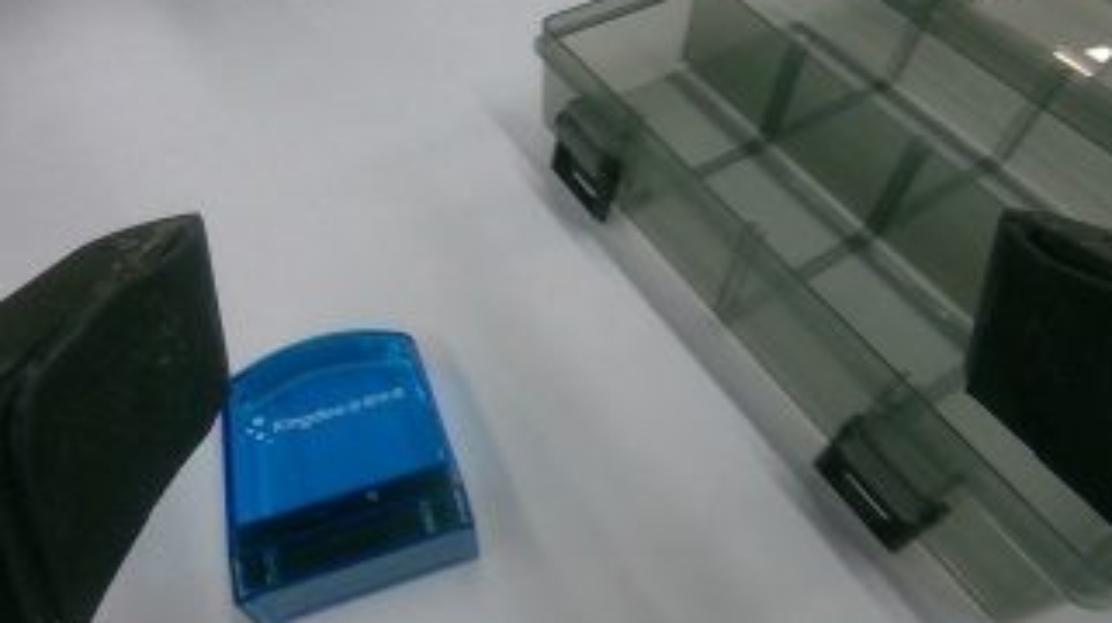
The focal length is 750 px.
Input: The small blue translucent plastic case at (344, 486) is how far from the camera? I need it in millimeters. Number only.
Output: 163
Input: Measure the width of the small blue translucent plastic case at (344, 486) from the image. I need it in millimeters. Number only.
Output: 48
